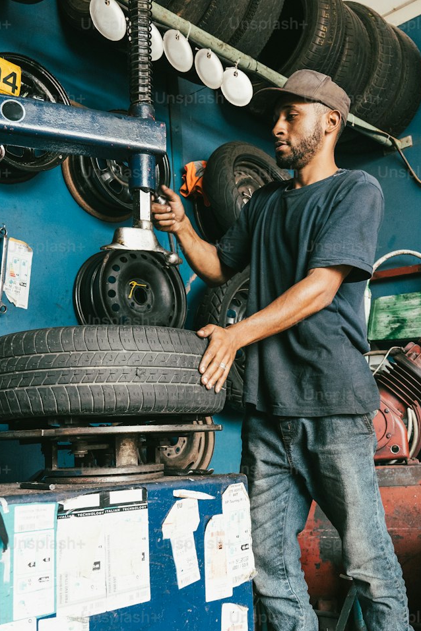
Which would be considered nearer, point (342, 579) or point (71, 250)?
point (342, 579)

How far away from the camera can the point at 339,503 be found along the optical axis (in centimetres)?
165

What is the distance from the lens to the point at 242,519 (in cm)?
146

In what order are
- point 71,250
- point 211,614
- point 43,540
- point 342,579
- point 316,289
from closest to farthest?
point 43,540 < point 211,614 < point 316,289 < point 342,579 < point 71,250

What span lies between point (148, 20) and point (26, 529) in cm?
110

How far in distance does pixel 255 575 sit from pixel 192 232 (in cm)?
95

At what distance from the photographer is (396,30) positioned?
397 centimetres

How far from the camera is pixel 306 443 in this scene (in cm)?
171

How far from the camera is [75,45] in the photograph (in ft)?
10.5

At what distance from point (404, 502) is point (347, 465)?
40.0 inches

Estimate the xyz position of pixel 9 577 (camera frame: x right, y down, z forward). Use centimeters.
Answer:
(-34, 44, 108)

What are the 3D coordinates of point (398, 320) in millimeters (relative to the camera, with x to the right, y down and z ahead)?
(1125, 29, 3873)

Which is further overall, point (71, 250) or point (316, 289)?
point (71, 250)

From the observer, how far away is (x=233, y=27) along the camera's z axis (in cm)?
309

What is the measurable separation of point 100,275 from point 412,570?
1782mm

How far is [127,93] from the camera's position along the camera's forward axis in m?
3.37

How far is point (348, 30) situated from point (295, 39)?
1.15 ft

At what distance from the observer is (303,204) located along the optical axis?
1.82 metres

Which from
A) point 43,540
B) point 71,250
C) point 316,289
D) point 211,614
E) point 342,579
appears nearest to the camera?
point 43,540

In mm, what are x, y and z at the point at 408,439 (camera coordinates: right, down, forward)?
(933, 586, 3024)

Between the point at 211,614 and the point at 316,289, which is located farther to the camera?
the point at 316,289

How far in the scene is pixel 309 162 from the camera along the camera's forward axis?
74.5 inches

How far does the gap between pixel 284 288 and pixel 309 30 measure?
212cm
